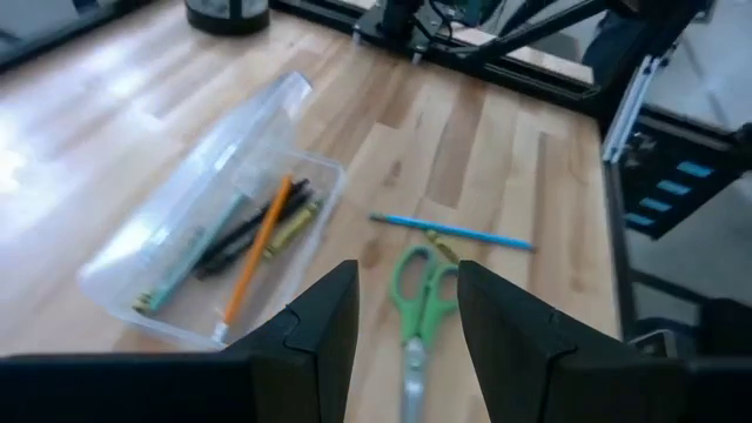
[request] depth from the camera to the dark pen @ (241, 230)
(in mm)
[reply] 355
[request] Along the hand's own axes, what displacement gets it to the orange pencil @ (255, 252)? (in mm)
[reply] left 120, down 91, forward 210
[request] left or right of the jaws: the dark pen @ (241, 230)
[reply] left
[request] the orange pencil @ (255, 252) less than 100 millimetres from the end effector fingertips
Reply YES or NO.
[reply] NO
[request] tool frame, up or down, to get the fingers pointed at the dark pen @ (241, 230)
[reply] down
